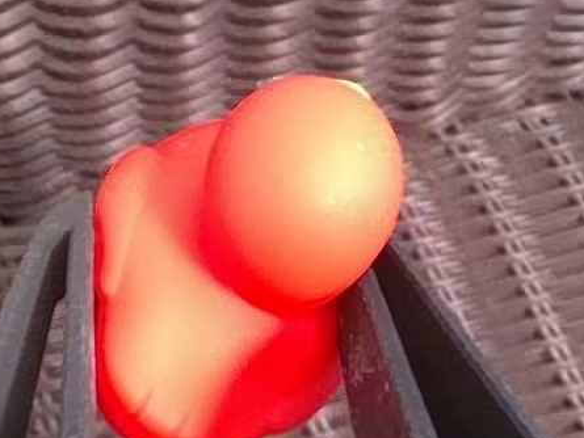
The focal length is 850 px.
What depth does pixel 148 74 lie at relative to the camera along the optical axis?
184 millimetres

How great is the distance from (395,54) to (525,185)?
0.056 metres

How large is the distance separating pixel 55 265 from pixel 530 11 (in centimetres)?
14.8

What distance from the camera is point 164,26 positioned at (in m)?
0.172

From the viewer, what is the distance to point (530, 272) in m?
0.229

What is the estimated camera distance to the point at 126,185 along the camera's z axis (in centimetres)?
10.6

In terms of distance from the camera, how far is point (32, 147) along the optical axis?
0.191 metres

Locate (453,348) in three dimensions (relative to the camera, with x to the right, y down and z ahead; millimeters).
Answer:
(17, 14, 93)

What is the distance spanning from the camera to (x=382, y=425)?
9.0 cm

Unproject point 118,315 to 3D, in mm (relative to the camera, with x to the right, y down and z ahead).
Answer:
(-21, 12, 101)

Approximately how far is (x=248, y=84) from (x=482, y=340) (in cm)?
8.6

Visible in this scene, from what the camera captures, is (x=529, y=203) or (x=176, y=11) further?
(x=529, y=203)

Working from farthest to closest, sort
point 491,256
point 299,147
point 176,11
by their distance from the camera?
point 491,256
point 176,11
point 299,147

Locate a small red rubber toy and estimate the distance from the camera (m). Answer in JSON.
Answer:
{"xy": [252, 257], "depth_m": 0.094}

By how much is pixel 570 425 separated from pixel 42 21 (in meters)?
0.155

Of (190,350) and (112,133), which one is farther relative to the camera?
(112,133)

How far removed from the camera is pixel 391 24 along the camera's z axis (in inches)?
7.77

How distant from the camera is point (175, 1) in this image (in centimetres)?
16.7
